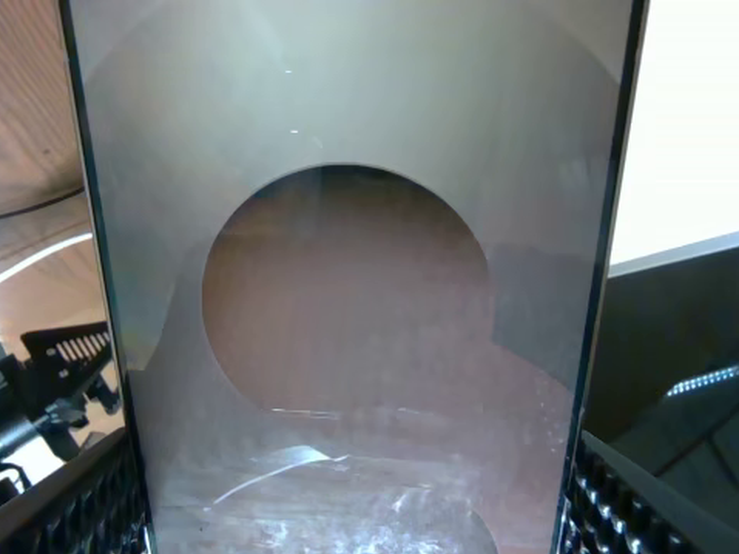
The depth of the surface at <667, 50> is 457 mm.
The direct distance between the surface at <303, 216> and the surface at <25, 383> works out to 441 mm.
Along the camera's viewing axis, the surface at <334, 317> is 81 mm out.
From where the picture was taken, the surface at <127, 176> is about 74 mm away.
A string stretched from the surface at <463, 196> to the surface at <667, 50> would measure 500 mm.
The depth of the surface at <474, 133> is 72 mm.
